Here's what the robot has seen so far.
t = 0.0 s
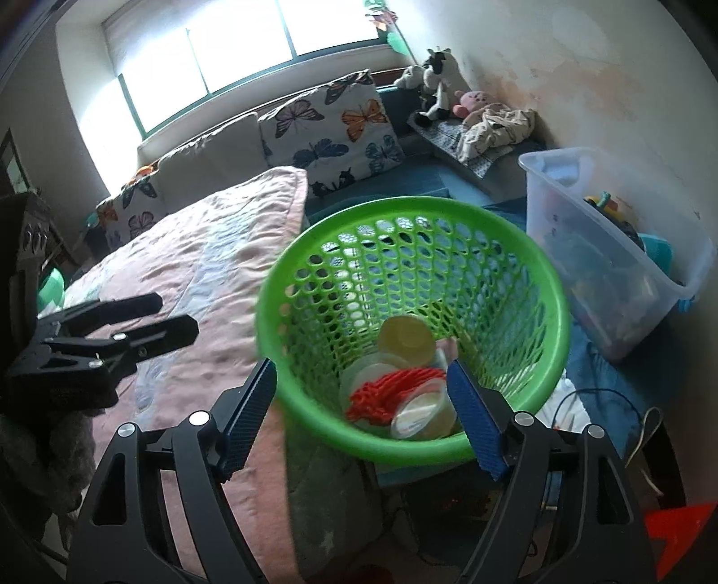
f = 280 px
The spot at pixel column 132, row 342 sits 0.100 metres from the camera.
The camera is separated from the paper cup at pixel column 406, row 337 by 0.340 metres.
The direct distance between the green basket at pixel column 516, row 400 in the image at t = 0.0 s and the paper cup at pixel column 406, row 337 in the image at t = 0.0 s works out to 0.192 metres.
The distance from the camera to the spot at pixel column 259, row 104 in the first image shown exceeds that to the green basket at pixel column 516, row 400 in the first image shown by 1.369 metres.
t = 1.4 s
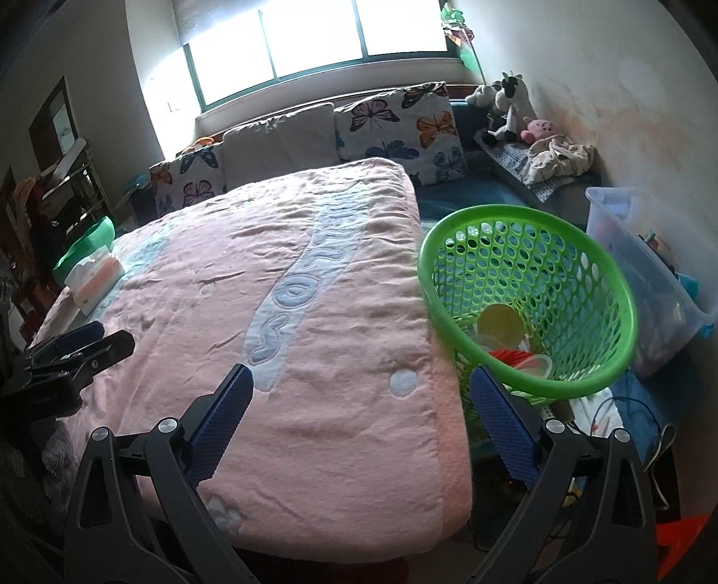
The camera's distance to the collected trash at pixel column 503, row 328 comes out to 0.361 metres.
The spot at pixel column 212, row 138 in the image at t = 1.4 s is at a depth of 1.354 metres.
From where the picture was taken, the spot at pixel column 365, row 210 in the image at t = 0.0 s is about 0.309 metres away.
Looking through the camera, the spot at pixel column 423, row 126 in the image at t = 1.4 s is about 1.061 metres away.
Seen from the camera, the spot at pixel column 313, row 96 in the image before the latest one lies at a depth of 0.970 metres.
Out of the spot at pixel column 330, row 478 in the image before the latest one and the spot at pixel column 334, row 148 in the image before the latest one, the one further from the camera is the spot at pixel column 334, row 148 in the image before the latest one.
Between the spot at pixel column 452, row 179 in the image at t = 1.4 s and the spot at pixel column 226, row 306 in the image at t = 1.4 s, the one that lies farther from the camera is the spot at pixel column 452, row 179 in the image at t = 1.4 s.
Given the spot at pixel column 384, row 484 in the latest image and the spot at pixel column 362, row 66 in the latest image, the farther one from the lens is the spot at pixel column 362, row 66 in the latest image.
